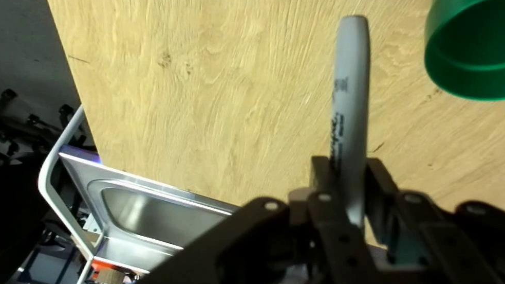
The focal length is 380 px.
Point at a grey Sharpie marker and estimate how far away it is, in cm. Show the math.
Position in the image: (353, 45)
Endpoints: (331, 120), (367, 122)
Apparent size = sqrt((367 - 331)^2 + (122 - 120)^2) = 36 px
Real size ≈ 1.4 cm
Depth = focal length * real size / apparent size = 380 * 1.4 / 36 = 14.8 cm
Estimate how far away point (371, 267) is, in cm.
8.8
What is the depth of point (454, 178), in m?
0.476
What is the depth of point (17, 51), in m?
2.116
